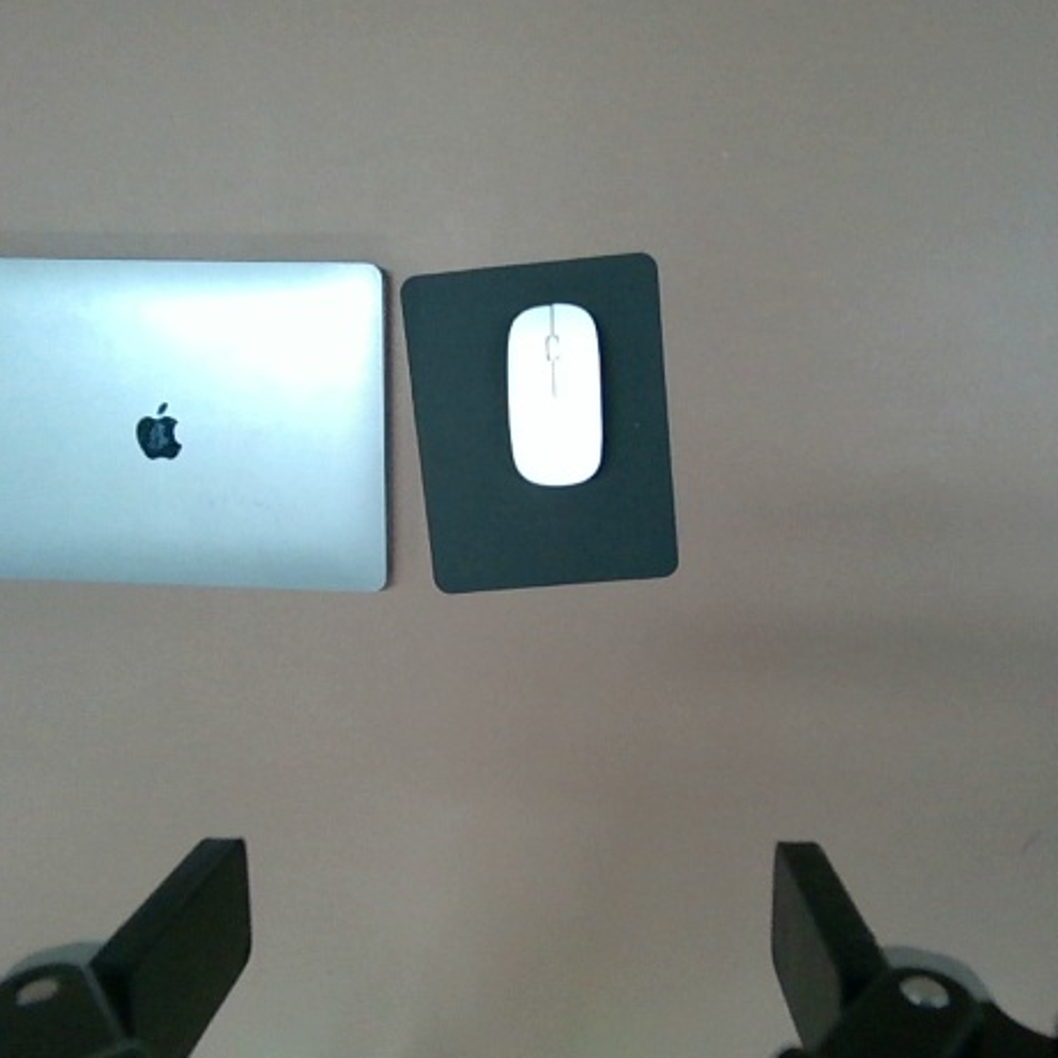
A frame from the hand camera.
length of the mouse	11.3 cm
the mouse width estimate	5.9 cm
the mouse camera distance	55.8 cm
